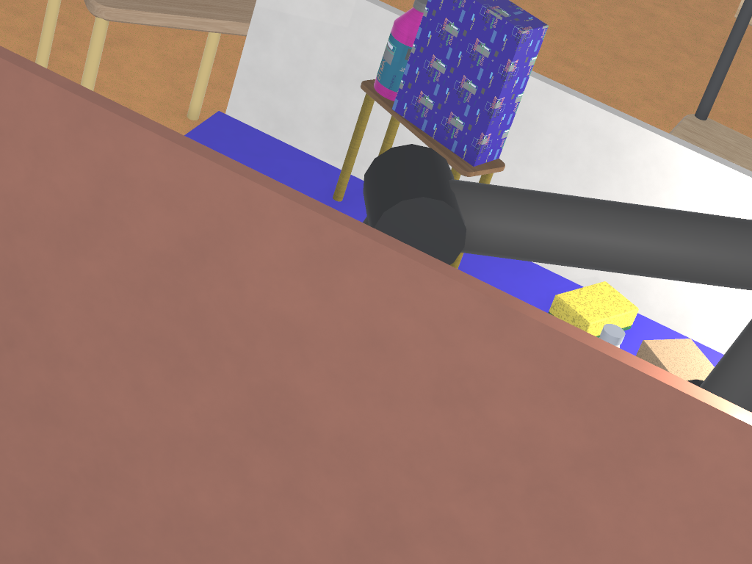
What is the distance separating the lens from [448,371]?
169.8 centimetres

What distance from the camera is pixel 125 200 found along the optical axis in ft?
5.791

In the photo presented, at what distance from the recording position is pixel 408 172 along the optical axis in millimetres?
2005

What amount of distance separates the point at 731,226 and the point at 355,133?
2.531 feet

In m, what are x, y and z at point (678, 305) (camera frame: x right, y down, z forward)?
(0.460, 0.035, 2.748)

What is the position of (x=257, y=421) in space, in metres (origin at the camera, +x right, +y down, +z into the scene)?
(-0.119, 0.140, 1.814)

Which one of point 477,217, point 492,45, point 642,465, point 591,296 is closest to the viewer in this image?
point 642,465

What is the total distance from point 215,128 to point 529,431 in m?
1.241

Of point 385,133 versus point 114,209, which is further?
point 385,133

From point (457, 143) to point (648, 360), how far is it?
410 millimetres

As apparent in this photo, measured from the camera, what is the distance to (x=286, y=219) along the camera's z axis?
5.575 ft

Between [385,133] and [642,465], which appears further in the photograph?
[385,133]

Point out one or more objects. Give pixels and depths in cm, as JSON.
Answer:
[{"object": "box", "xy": [469, 73], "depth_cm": 248.8}]

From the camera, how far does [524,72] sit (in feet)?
8.128

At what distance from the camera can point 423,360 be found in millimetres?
1704

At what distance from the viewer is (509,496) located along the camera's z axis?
172.9cm

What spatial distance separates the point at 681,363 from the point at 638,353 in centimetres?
6.6

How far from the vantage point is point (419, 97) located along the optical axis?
2557 mm
